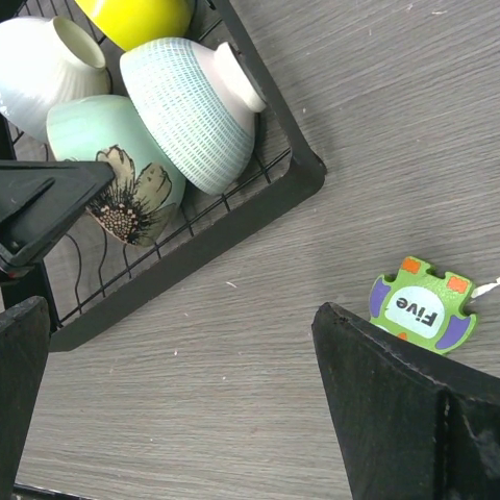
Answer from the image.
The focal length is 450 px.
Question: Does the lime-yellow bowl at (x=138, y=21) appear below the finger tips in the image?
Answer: No.

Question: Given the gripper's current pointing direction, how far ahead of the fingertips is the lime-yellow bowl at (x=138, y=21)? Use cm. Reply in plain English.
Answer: About 24.5 centimeters.

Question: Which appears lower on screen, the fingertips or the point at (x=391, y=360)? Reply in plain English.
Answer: The point at (x=391, y=360) is lower in the image.

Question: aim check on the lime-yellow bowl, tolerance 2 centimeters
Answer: No

